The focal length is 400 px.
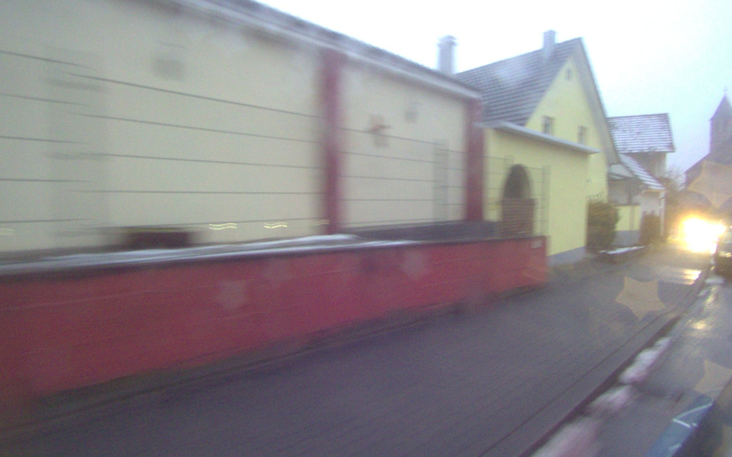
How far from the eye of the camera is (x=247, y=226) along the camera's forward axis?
5594mm

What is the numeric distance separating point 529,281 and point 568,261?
20.7ft

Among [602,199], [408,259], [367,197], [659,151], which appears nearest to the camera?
[408,259]

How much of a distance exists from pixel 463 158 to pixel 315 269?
6.06 m

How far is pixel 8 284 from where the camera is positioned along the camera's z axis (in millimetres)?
2418

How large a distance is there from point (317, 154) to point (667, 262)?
1432 cm

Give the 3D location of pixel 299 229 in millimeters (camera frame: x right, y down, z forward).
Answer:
(-1020, 13, 6129)

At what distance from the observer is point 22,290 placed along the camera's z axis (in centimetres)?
247

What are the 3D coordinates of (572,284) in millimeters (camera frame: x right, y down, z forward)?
(4464, 1159, 8678)

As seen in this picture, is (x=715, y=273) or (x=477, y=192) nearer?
(x=477, y=192)

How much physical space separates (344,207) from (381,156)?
1.41 metres

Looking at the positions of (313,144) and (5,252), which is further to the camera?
(313,144)

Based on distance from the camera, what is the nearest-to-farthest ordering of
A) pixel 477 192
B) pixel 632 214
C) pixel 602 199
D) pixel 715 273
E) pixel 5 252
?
pixel 5 252
pixel 477 192
pixel 715 273
pixel 602 199
pixel 632 214

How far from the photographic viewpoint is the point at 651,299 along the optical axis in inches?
304

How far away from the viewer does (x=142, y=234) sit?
4273 millimetres

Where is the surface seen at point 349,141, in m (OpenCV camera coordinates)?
(-0.29, -1.42, 6.78)

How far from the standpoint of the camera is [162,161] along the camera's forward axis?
4.76 meters

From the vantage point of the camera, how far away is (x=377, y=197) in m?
7.25

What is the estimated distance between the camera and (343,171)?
636 centimetres

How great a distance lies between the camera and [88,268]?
2703 mm

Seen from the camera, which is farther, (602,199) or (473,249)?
(602,199)

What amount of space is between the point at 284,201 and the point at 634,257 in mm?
12833

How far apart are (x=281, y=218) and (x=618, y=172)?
2115 centimetres
